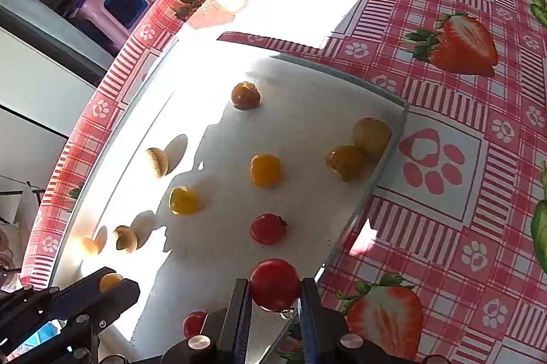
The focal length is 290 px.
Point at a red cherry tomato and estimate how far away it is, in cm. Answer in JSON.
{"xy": [273, 281], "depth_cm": 11.8}
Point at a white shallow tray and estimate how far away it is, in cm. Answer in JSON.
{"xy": [191, 260], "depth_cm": 20.2}
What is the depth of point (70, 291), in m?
0.15
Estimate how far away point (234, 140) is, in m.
0.21
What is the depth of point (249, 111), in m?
0.21
